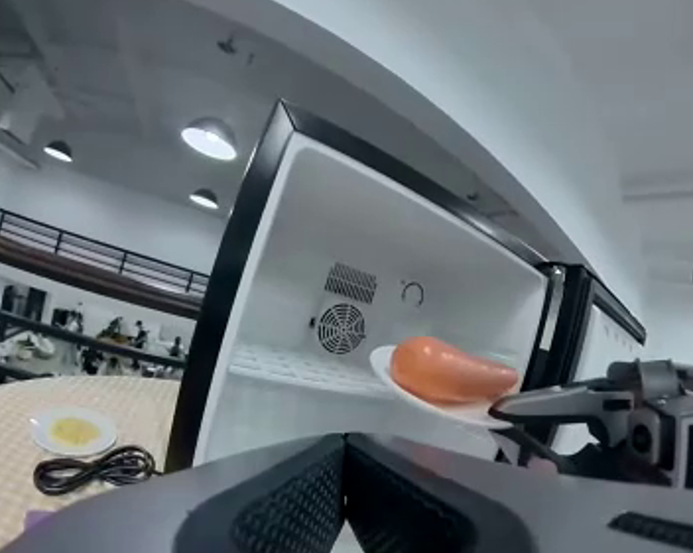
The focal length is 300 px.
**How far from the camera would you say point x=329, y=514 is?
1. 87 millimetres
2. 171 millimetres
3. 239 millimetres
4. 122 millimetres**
1

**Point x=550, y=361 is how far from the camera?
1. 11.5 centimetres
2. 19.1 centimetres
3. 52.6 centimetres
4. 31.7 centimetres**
4

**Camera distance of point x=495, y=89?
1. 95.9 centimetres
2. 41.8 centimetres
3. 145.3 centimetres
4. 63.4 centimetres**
3

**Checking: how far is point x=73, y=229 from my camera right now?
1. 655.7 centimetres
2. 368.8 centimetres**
2

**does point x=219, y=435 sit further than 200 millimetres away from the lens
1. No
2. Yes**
2

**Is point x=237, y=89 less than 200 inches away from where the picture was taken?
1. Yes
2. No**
1

